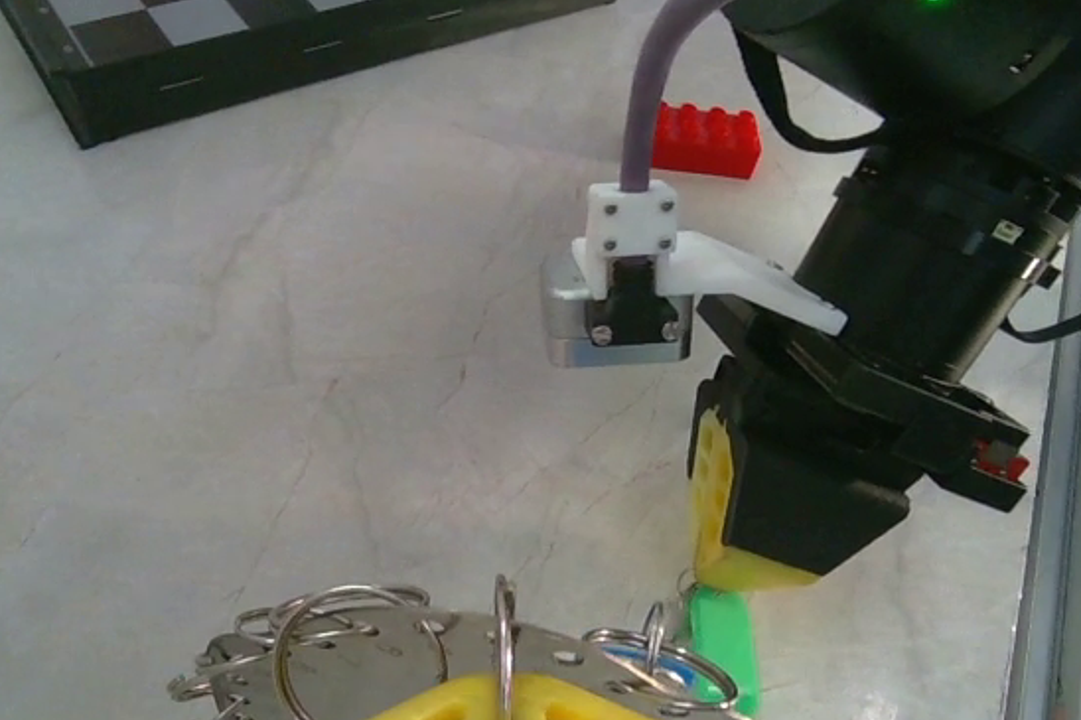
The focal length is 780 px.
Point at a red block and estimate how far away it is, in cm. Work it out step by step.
Pixel: (715, 141)
Edges: (704, 174), (712, 110)
Span in pixels = √((712 − 704)² + (174 − 110)²) = 64 px
True span ≈ 3.5 cm
Distance = focal length × true span / span in pixels = 780 × 3.5 / 64 = 42.7 cm
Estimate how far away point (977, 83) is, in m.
0.164
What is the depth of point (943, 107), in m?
0.172
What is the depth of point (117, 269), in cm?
35.0
